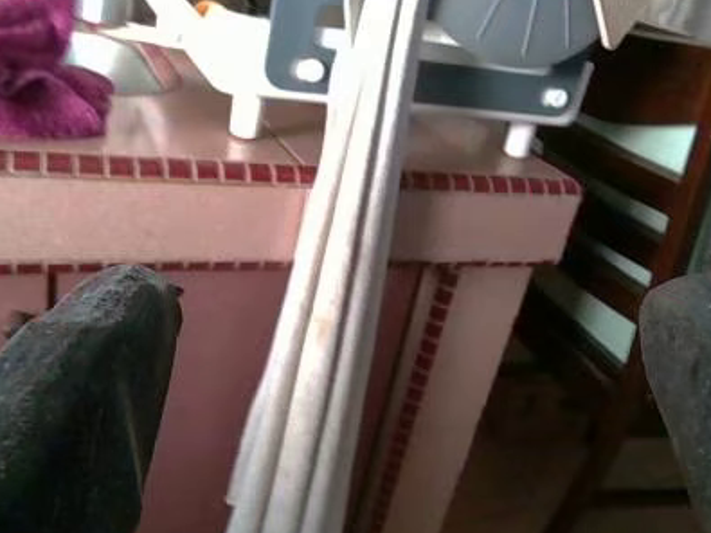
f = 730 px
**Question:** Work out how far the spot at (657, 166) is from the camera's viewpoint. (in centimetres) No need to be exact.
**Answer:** About 80 centimetres

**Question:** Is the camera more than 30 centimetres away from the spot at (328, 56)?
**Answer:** Yep

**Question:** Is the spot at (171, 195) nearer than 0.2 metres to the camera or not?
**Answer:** Nope

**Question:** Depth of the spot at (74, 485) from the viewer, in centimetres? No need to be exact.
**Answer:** About 7 centimetres

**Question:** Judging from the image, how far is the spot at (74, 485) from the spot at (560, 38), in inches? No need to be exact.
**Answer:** About 22 inches

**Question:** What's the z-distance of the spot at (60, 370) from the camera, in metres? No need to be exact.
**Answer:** About 0.07 metres

